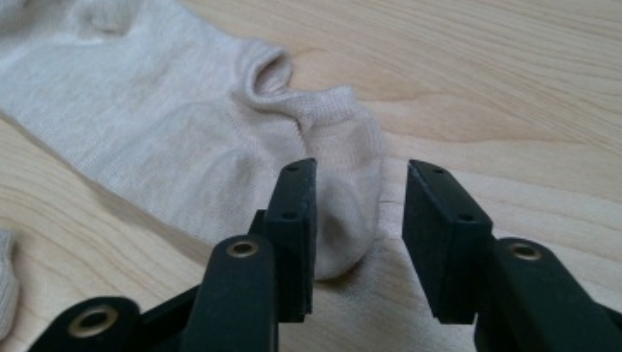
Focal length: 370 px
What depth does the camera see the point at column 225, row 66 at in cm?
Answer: It's about 14.7 cm away.
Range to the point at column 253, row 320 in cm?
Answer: Approximately 5.4 cm.
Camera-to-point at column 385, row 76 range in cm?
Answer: Close to 15.2 cm.
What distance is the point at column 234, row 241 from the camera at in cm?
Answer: The point at column 234, row 241 sits about 7.1 cm away.
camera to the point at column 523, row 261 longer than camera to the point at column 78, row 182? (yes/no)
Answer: no
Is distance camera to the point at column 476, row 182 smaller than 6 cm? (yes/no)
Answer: no
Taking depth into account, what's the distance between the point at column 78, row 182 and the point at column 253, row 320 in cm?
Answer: Somewhere around 10.6 cm.
